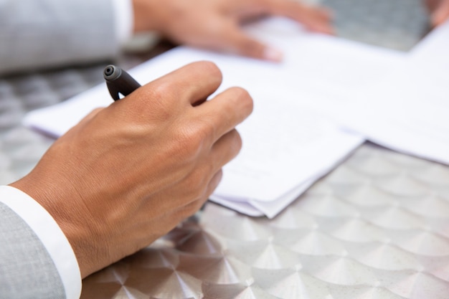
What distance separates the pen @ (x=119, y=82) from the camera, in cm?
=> 42.4 cm
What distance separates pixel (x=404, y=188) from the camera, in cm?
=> 51.5 cm
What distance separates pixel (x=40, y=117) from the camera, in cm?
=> 57.2 cm
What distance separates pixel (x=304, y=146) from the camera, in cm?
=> 53.2 cm
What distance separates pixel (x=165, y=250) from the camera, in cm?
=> 45.5 cm
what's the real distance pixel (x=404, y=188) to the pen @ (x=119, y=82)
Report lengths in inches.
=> 8.5 in
